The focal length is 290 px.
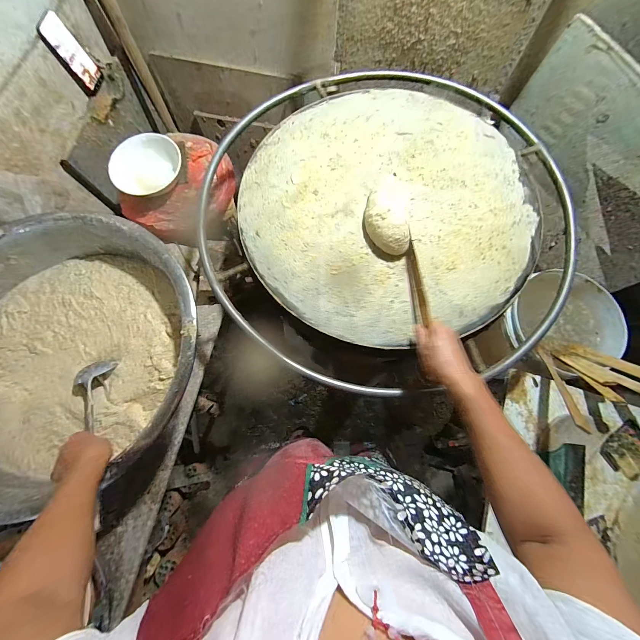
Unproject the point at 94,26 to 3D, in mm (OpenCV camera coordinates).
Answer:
(-656, -855, 841)

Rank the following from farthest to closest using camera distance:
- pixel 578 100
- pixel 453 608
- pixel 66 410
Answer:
pixel 578 100
pixel 66 410
pixel 453 608

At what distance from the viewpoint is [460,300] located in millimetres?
563

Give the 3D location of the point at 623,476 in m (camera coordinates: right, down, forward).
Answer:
(0.661, 0.342, 0.630)

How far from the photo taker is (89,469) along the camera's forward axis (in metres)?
0.41

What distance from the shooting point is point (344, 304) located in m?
0.56

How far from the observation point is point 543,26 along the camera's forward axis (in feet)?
2.28

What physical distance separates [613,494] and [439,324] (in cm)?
58.3

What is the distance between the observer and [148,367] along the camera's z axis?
65.7 centimetres

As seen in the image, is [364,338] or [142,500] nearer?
[364,338]

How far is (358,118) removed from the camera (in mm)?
687

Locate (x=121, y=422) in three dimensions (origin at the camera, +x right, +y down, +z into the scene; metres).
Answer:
(-0.418, 0.216, 0.608)

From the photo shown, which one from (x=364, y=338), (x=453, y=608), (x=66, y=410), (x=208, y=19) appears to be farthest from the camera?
(x=208, y=19)

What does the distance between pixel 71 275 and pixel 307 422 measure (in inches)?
39.81

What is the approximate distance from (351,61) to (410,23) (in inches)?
6.88

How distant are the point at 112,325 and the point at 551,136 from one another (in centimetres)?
126.6

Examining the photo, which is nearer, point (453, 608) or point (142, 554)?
point (453, 608)

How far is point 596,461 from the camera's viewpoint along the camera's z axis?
0.64 meters

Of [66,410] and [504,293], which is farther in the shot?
[66,410]

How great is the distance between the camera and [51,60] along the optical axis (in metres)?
0.75

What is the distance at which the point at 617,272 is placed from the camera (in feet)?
2.58

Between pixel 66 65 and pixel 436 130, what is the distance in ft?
3.23

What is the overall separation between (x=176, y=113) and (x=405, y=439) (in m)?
1.59
